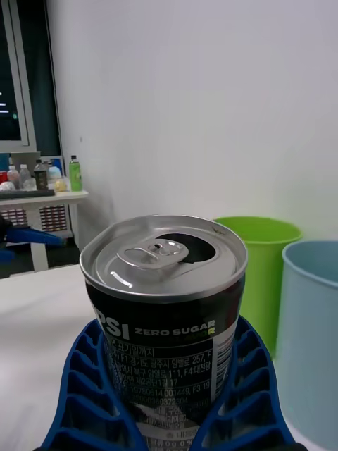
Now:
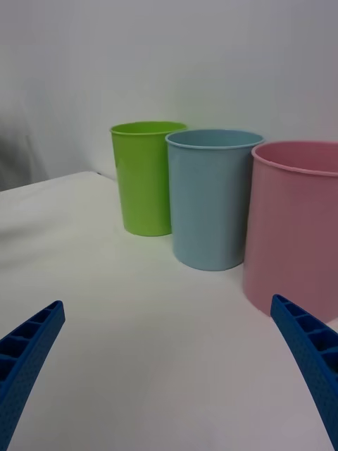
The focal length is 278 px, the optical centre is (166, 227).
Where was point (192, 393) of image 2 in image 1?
out of view
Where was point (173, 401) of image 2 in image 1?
out of view
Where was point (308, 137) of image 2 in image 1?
out of view
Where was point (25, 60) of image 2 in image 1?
[122, 139]
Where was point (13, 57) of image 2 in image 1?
[112, 136]
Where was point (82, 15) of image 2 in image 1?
[183, 106]
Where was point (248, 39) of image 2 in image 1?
out of view
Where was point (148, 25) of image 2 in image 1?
[257, 117]
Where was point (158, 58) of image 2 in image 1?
[264, 150]
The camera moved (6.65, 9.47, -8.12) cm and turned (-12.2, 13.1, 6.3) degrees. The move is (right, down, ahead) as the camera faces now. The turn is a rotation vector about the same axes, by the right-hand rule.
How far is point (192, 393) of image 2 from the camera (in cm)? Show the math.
Same point in image 1: out of view, so can't triangulate
Depth ≈ 30.6 cm
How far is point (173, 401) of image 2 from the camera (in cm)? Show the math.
Same point in image 1: out of view, so can't triangulate
Depth ≈ 29.9 cm
